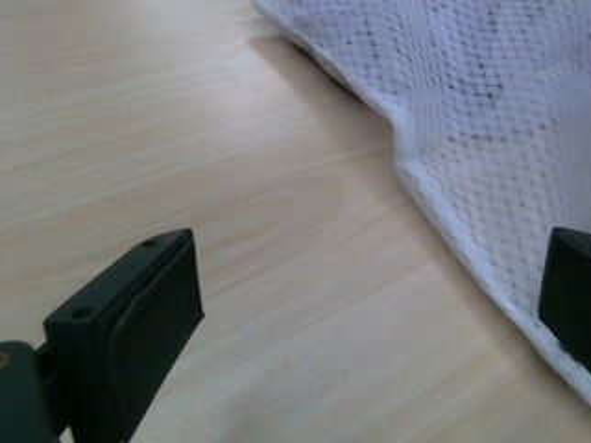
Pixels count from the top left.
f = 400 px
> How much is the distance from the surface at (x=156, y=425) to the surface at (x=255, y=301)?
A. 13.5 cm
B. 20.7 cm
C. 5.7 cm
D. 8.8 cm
C
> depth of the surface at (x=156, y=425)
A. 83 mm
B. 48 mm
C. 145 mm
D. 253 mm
C
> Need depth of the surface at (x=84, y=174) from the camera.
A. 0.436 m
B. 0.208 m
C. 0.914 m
B
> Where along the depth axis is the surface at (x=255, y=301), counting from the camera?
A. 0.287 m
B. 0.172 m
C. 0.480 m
B
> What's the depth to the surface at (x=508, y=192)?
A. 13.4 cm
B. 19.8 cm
B
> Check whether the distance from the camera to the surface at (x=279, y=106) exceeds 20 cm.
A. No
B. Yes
B
